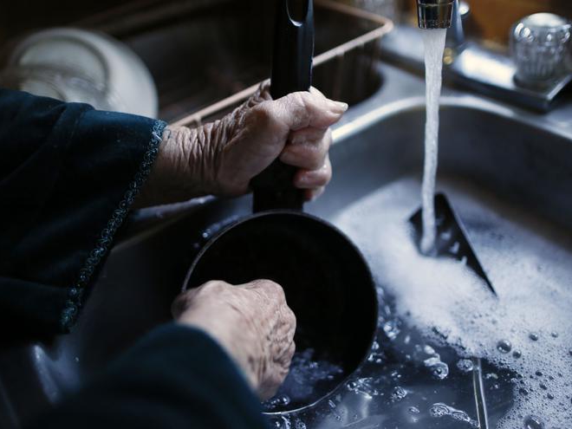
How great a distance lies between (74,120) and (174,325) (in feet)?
0.92

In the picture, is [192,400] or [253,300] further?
[253,300]

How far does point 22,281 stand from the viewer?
48 centimetres

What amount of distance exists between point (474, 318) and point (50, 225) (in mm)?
484

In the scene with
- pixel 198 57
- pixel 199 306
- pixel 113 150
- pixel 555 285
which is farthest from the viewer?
pixel 198 57

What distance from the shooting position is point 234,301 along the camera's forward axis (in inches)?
16.2

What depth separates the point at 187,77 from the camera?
3.65ft

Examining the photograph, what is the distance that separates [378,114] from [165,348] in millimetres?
546

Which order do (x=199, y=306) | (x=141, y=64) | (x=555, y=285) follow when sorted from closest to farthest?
(x=199, y=306), (x=555, y=285), (x=141, y=64)

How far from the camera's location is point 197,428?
0.91ft

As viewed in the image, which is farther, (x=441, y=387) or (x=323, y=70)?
(x=323, y=70)

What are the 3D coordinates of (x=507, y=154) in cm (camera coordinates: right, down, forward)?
(33, -9, 74)

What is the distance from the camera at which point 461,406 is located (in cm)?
51

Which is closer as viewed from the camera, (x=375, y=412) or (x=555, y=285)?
(x=375, y=412)

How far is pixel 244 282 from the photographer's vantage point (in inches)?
22.7

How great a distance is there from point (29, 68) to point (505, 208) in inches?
29.9

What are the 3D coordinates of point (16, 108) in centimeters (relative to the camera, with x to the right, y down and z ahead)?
(-26, -10, 51)

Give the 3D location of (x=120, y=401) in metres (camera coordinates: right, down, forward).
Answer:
(-0.09, 0.10, 0.27)

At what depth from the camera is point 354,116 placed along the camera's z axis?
742mm

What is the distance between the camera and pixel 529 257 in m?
0.68

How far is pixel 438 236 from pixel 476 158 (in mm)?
160

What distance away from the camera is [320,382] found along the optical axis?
1.80 ft

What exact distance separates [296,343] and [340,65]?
0.43 m
